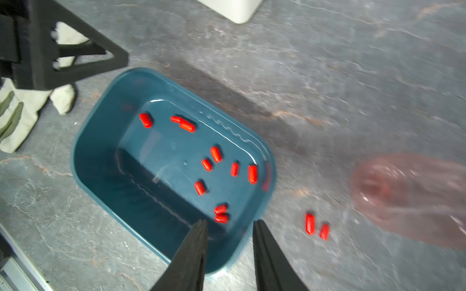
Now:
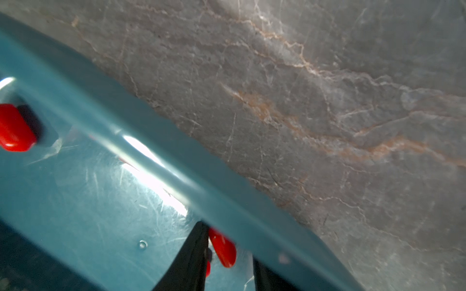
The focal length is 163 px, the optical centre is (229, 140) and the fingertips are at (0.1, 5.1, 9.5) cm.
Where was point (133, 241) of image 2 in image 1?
[181, 162]
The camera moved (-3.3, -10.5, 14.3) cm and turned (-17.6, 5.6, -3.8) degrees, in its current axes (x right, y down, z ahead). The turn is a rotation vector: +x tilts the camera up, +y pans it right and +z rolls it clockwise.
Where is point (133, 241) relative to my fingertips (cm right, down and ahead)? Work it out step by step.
Match in image 1: (181, 162)
Lens distortion: small
Without the rotation = (181, 162) rotated by (17.6, -5.6, 3.8) degrees = (163, 107)
Shift in y = 107 - 241 = -134 px
Pixels from centre = 107 - 140 = -33 px
Depth = (focal length × move down - pixels from centre × move ahead) / shift = (163 × (-10.5) - (-33) × 14.3) / (-134) = (-1711.5 - (-471.9)) / (-134) = -1239.6 / (-134) = 9.3 cm
Right of the camera ≈ -5.5 cm
Down from the camera ≈ 5.3 cm
Offset = (right, down, depth) - fingertips = (-5.5, 5.3, 9.3) - (0.1, 5.1, 9.5) = (-5.6, 0.2, -0.2) cm
Would closing now pinch that exact spot? no
